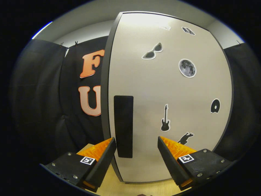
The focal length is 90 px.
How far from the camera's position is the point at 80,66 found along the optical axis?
0.699m

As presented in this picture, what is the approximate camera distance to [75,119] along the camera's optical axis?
69.1 centimetres

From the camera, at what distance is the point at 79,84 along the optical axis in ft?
2.256

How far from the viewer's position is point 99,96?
649 millimetres

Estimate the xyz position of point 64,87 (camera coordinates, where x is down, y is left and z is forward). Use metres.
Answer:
(-0.122, 0.650, 0.696)

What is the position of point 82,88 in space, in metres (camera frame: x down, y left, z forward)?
(-0.098, 0.410, 0.680)

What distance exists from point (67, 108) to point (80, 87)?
271 millimetres

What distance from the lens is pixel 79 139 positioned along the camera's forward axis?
68.3 cm

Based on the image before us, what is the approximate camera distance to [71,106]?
2.278 ft

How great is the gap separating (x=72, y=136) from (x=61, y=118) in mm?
230

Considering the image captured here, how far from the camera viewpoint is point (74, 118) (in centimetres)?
69.2

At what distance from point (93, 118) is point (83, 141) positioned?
0.329m

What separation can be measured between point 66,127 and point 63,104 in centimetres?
26.3

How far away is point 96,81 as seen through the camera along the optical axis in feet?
2.159

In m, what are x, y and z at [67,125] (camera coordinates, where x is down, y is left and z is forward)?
(0.302, 0.629, 0.683)

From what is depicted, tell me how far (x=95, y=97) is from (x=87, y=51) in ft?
1.807

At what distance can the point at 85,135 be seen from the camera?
2.241ft

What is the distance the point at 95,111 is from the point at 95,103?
0.257ft
